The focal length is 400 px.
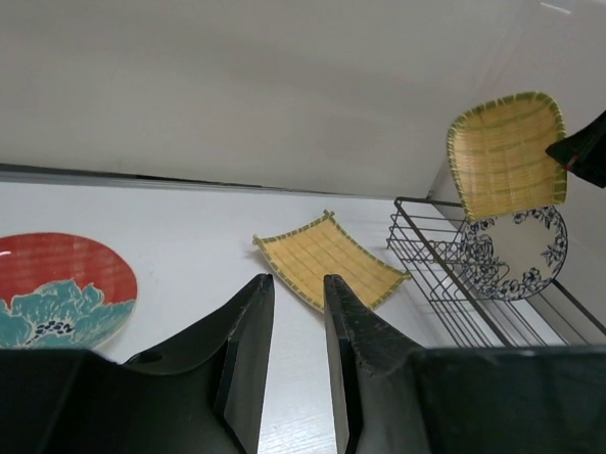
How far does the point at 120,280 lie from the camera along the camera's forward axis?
1.723 feet

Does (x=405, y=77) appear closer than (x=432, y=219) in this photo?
Yes

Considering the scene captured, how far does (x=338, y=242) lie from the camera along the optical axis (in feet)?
2.551

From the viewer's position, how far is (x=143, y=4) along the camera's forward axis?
23.59 inches

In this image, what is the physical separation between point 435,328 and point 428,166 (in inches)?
20.96

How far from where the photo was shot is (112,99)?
0.664m

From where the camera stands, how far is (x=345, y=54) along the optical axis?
77.9 centimetres

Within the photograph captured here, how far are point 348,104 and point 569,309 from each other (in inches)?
24.99

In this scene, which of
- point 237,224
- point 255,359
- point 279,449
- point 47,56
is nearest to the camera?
point 255,359

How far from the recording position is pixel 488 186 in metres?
0.603

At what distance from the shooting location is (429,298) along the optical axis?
74.1 cm

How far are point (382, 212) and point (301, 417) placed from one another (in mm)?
583

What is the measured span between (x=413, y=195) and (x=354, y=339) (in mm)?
1090

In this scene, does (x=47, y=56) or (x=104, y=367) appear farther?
(x=47, y=56)

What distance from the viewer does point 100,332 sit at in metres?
0.456

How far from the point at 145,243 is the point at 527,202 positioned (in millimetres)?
571

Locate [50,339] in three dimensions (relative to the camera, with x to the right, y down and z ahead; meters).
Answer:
(-0.278, 0.125, 0.441)

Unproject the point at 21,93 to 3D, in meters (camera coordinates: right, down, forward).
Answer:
(-0.422, -0.200, 0.610)

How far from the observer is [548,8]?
848 millimetres

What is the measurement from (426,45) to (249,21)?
1.266 ft

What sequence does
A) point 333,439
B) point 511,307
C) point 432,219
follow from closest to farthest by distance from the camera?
1. point 333,439
2. point 511,307
3. point 432,219

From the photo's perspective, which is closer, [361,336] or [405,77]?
[361,336]

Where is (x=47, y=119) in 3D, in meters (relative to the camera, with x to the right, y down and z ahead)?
(-0.406, -0.171, 0.644)
